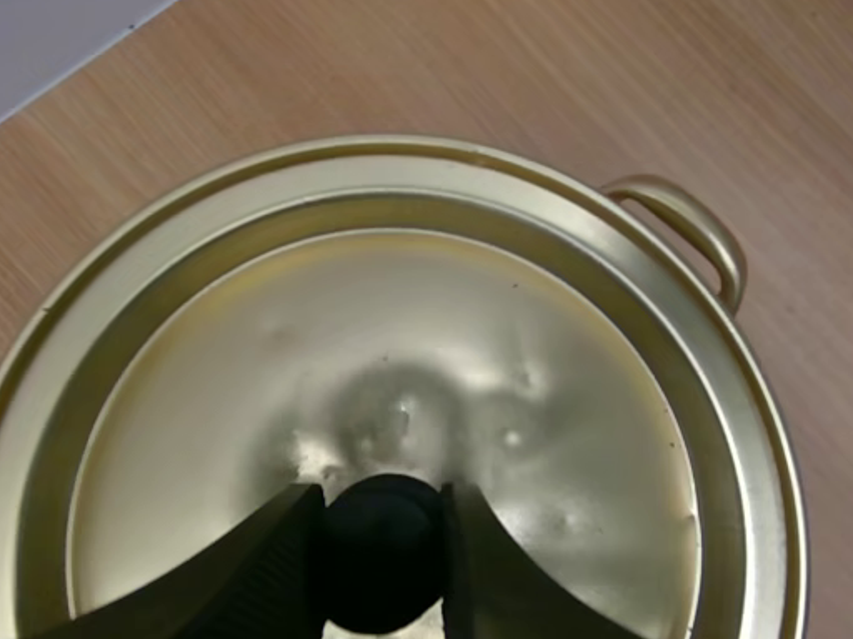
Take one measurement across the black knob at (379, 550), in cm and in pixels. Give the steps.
Real size ≈ 2.7 cm
Opposite edges: (373, 477), (386, 633)
Apparent size = √((386 - 373)² + (633 - 477)²) = 157 px
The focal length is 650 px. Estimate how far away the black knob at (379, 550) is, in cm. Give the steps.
Depth = focal length · real size / apparent size = 650 · 2.7 / 157 = 11.2 cm
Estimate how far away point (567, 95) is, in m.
0.275
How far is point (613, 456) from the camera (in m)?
0.144
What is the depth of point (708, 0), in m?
0.283
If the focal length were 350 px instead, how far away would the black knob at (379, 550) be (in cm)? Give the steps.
Depth = focal length · real size / apparent size = 350 · 2.7 / 157 = 6.0 cm
